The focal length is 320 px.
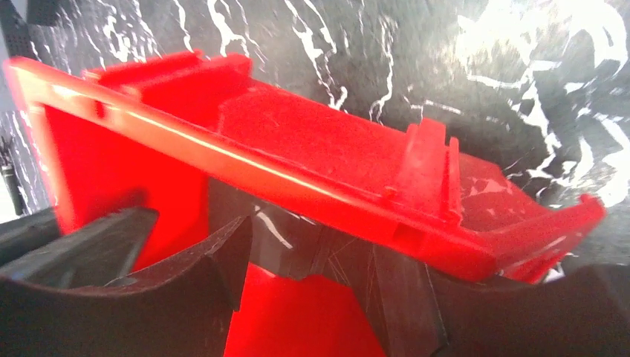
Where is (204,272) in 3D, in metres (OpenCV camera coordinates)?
(-0.030, 0.025, 0.088)

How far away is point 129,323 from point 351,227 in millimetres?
48

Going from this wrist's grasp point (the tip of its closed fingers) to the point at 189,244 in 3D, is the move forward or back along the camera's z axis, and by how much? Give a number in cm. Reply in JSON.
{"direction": "forward", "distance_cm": 6.0}

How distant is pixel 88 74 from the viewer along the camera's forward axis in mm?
95

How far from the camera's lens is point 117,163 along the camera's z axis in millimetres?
132

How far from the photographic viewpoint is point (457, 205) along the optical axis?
3.12 inches

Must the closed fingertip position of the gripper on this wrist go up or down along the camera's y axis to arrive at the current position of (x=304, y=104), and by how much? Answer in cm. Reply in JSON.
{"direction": "up", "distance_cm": 5.2}

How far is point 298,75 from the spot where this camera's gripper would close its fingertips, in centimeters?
9.3

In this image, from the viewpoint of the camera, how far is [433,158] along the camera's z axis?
10.3cm

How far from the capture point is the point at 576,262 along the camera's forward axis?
13.6 cm

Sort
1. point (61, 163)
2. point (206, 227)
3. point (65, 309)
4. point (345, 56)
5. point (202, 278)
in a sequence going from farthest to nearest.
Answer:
1. point (206, 227)
2. point (345, 56)
3. point (61, 163)
4. point (202, 278)
5. point (65, 309)

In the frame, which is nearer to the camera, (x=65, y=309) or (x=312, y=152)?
(x=65, y=309)

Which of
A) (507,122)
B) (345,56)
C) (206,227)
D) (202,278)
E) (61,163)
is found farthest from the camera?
(206,227)

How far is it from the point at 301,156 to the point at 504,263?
61mm

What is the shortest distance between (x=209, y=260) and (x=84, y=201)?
7.0 cm

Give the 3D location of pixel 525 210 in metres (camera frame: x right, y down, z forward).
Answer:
(0.069, 0.010, 0.105)

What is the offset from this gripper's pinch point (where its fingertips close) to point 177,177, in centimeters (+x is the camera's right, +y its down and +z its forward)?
(-7.3, -2.1, 2.4)

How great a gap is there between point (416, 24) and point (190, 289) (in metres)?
0.145

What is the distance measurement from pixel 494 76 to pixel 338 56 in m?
0.078

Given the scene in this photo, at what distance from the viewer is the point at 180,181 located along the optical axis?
0.582 feet

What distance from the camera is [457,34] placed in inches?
5.55

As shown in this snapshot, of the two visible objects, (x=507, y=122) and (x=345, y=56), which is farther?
(x=345, y=56)

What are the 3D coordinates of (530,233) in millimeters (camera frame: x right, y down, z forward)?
(55, 13, 82)

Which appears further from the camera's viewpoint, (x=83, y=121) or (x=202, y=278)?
(x=83, y=121)

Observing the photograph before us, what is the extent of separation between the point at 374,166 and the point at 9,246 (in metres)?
0.142

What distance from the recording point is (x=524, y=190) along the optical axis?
141 millimetres

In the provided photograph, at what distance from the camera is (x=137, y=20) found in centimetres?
26.7
